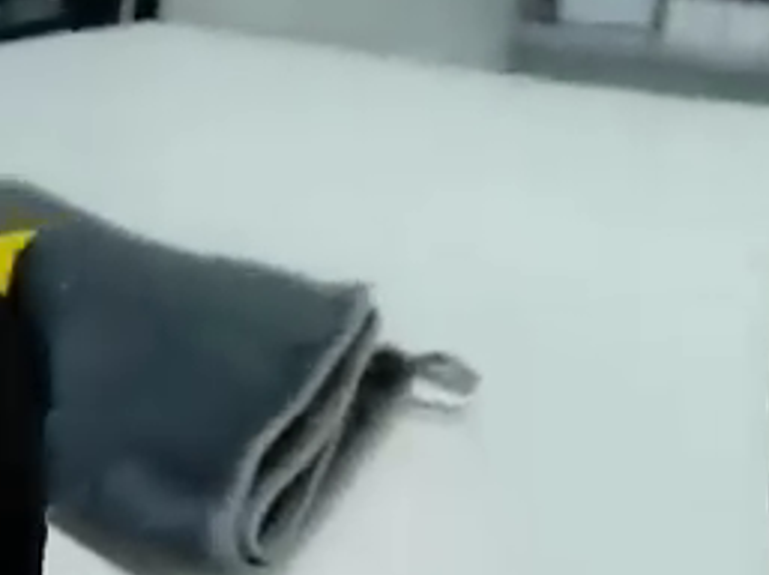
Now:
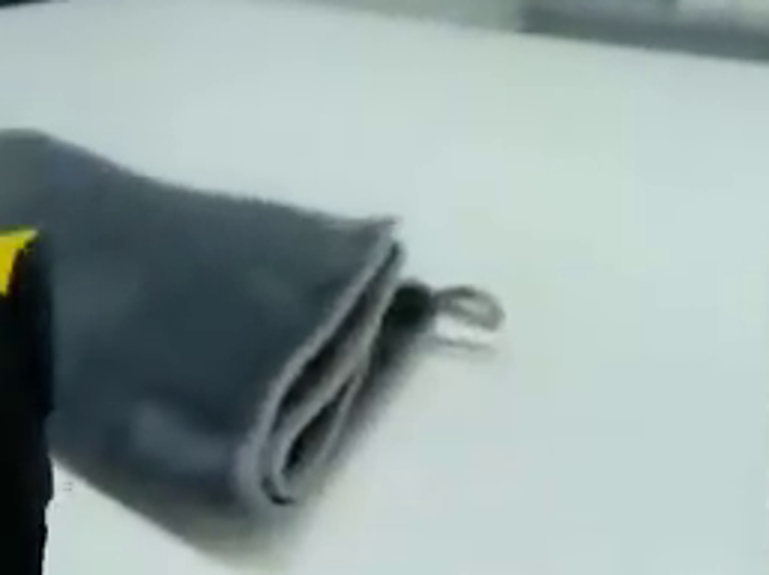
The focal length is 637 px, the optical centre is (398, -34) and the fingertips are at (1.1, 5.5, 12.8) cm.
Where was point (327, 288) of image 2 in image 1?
[305, 352]
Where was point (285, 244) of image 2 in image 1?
[265, 305]
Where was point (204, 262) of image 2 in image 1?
[184, 320]
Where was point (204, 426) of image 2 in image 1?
[182, 486]
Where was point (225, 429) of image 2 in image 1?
[203, 490]
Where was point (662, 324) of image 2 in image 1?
[639, 382]
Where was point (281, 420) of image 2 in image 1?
[257, 485]
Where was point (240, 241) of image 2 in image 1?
[220, 301]
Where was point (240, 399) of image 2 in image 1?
[219, 456]
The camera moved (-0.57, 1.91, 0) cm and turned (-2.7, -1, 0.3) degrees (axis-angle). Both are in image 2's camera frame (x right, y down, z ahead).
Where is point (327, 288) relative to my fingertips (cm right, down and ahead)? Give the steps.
In image 1: (305, 352)
Lens distortion: too large to triangulate
Depth ≈ 26.0 cm
Right of the camera ≈ -3.2 cm
Down from the camera ≈ 14.5 cm
Offset = (right, down, depth) − fingertips = (-3.2, 14.5, 26.0) − (1.1, 5.5, 12.8) = (-4.3, 9.0, 13.2) cm
Is that point where the fingertips would close? no
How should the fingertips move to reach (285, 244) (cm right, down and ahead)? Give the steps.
In image 1: (265, 305)
Lens distortion: too large to triangulate
Depth ≈ 29.7 cm
Right of the camera ≈ -5.7 cm
Down from the camera ≈ 14.0 cm
Offset = (right, down, depth) − fingertips = (-5.7, 14.0, 29.7) − (1.1, 5.5, 12.8) = (-6.8, 8.5, 16.9) cm
Is that point where the fingertips would close? no
